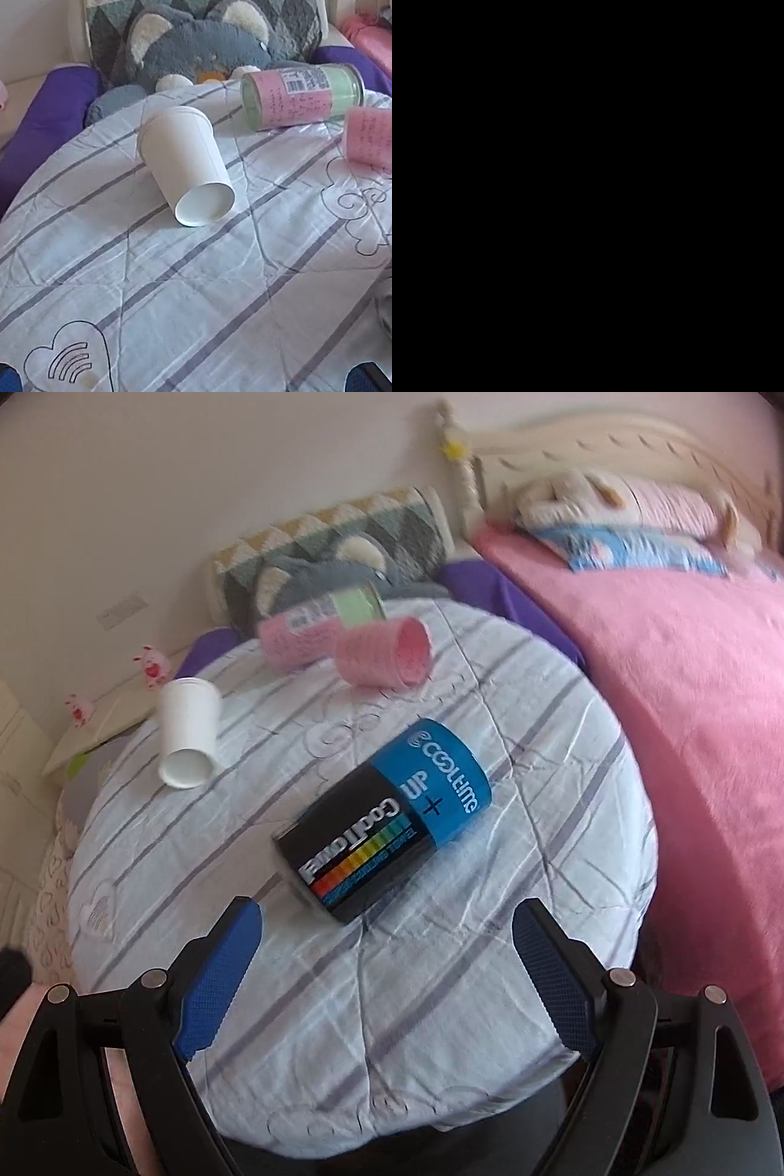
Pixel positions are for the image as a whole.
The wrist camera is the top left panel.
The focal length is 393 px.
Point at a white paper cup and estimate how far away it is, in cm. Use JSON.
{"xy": [186, 169], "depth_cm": 31.0}
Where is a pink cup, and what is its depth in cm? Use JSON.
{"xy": [375, 135], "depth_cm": 33.2}
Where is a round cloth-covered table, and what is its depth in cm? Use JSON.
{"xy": [222, 376], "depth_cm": 24.5}
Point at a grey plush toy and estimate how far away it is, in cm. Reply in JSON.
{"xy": [196, 50], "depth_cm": 88.3}
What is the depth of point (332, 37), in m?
0.978
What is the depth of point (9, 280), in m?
0.319
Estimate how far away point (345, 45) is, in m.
0.946
